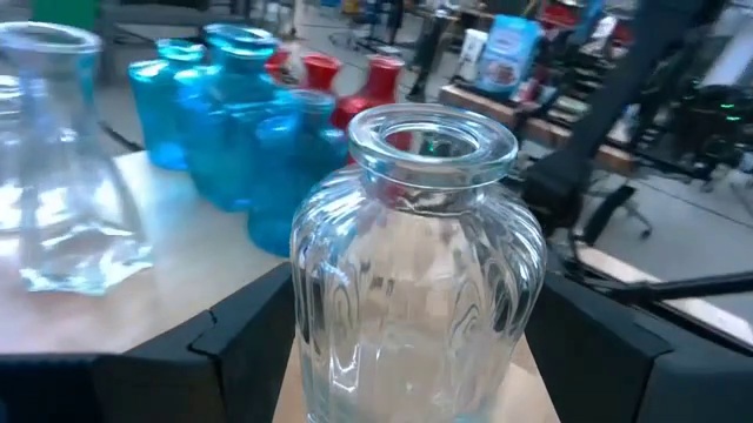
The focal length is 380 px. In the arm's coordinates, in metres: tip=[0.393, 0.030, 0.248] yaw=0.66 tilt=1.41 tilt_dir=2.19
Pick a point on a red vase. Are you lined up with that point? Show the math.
Red vase: pixel (320, 64)
Going straight down, the gripper lands at: (414, 281)
Gap right in the image ≈ -0.065 m
Gap up in the image ≈ 0.270 m
Image right, in the arm's axes = (cos(yaw), sin(yaw)) = (cos(0.66), sin(0.66)) = (0.790, 0.613)
Image up, in the arm's axes = (-sin(yaw), cos(yaw)) = (-0.613, 0.790)
Move = gap right · image right + gap up · image up = -0.065 · (0.790, 0.613) + 0.270 · (-0.613, 0.790) = (-0.217, 0.173) m
Target = tip + move = (0.393, 0.030) + (-0.217, 0.173) = (0.176, 0.203) m
Distance to move = √((-0.217)² + 0.173²) = 0.278 m
Lined up (within 0.02 m)? 0.278 ≥ 0.02, so no
